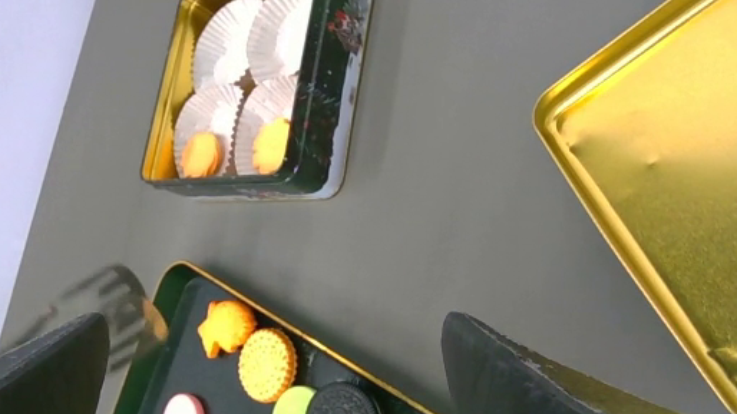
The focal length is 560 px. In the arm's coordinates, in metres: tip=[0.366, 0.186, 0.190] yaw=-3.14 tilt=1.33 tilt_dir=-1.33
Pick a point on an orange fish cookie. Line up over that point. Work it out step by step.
Orange fish cookie: at (228, 325)
Spot straight below the gripper: (523, 383)
Gap right in the picture ≈ -0.193 m
Gap up in the picture ≈ 0.053 m
Picture right, in the arm's axes = (cos(yaw), sin(yaw)) = (cos(-3.14), sin(-3.14)) = (-1.000, -0.002)
Picture up, in the arm's axes = (-sin(yaw), cos(yaw)) = (0.002, -1.000)
Move = gap right × picture right + gap up × picture up = -0.193 × (-1.000, -0.002) + 0.053 × (0.002, -1.000) = (0.193, -0.053) m
New position = tip + move = (0.366, 0.186) + (0.193, -0.053) = (0.559, 0.133) m
Length of the move = √(0.193² + (-0.053)²) = 0.200 m
Lined up before moving (within 0.02 m)? 0.200 ≥ 0.02, so no
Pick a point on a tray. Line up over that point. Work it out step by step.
Tray: at (178, 366)
Spot straight below the gripper: (523, 383)
Gap right in the picture ≈ -0.276 m
Gap up in the picture ≈ 0.035 m
Picture right, in the arm's axes = (cos(yaw), sin(yaw)) = (cos(-3.14), sin(-3.14)) = (-1.000, -0.002)
Picture up, in the arm's axes = (-sin(yaw), cos(yaw)) = (0.002, -1.000)
Move = gap right × picture right + gap up × picture up = -0.276 × (-1.000, -0.002) + 0.035 × (0.002, -1.000) = (0.276, -0.034) m
New position = tip + move = (0.366, 0.186) + (0.276, -0.034) = (0.642, 0.152) m
Length of the move = √(0.276² + (-0.034)²) = 0.278 m
Lined up before moving (within 0.02 m)? 0.278 ≥ 0.02, so no
